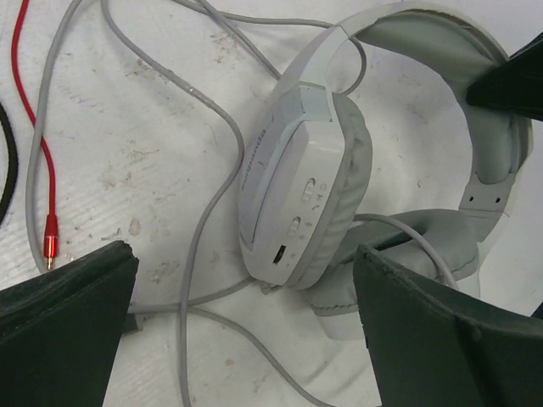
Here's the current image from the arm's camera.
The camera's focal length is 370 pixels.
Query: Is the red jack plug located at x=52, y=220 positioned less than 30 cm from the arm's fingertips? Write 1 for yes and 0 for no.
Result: 1
